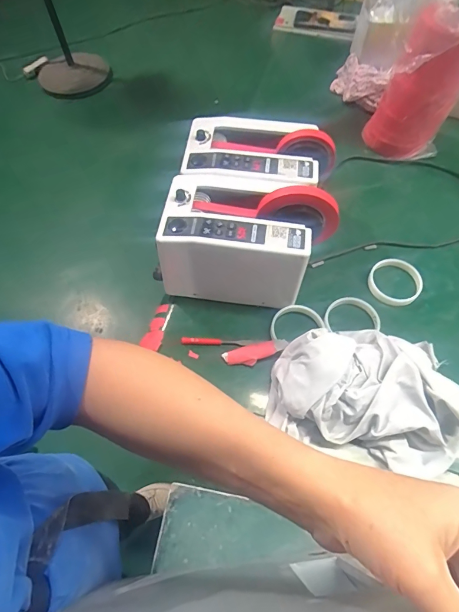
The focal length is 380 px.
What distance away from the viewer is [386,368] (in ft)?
1.651

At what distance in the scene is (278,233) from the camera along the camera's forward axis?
514 millimetres

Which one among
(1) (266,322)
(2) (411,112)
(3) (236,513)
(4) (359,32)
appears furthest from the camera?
(4) (359,32)

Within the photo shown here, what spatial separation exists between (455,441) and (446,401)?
2.65 inches

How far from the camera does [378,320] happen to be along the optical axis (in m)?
0.598

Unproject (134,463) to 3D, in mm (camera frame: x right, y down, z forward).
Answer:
(-280, 465, 1125)

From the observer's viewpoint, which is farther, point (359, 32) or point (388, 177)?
point (359, 32)

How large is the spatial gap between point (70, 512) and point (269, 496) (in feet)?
0.884

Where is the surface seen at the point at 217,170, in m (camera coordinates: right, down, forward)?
(-0.018, -0.205, 0.575)

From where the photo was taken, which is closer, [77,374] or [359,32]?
[77,374]

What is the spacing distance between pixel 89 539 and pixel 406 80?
829 mm

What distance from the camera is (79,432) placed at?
1.066 meters

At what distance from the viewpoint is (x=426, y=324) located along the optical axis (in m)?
0.600

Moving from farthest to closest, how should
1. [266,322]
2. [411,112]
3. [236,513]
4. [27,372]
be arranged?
[411,112]
[266,322]
[236,513]
[27,372]

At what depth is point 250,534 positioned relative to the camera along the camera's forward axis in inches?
18.68

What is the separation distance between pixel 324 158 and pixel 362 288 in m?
0.222

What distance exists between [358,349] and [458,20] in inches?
21.01

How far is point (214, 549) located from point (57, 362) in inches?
13.78

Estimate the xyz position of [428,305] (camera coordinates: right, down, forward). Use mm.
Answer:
(324, -1, 620)

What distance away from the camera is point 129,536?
102.3 centimetres

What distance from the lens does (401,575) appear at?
0.163 metres

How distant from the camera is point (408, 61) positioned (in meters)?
0.643

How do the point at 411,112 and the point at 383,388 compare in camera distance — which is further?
the point at 411,112
